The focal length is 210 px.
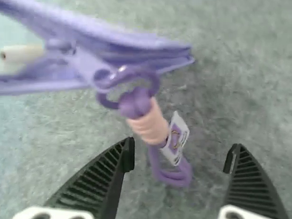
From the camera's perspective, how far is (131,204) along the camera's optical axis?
20.3 cm

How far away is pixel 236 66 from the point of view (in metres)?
0.23

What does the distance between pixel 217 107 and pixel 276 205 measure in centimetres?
15.2

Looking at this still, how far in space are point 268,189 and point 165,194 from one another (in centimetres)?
12.7

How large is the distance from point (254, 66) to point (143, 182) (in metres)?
0.17

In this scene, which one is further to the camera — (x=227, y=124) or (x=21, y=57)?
(x=227, y=124)

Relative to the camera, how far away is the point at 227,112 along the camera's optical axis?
21.5 cm

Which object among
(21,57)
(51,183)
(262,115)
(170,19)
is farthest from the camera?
(170,19)

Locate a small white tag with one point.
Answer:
(176,137)

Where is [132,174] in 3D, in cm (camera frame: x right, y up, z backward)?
(-1.3, -6.5, -21.4)

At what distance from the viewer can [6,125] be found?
0.935 ft

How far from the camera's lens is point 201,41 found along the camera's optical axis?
26.0 cm

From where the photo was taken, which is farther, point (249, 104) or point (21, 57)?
point (249, 104)

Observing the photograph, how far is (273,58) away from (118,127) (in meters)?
0.18

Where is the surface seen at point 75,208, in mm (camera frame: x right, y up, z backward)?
(-26, -36, -80)

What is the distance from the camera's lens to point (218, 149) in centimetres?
20.2

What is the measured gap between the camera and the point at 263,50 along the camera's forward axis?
234 mm

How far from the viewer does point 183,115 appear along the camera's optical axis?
22.6cm
